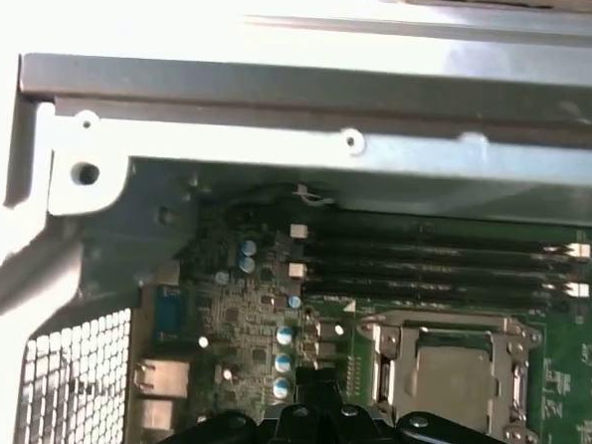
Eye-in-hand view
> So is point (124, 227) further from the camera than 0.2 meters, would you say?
no
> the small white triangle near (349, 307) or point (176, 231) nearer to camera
point (176, 231)
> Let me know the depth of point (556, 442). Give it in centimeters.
21.5 centimeters
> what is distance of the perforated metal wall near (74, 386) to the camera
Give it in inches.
5.3 inches
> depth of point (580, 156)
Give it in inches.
2.9 inches
